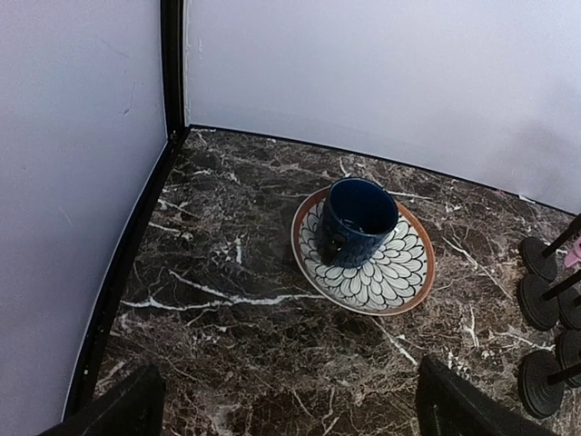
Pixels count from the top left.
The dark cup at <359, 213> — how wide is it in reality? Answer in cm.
approximately 7.7 centimetres

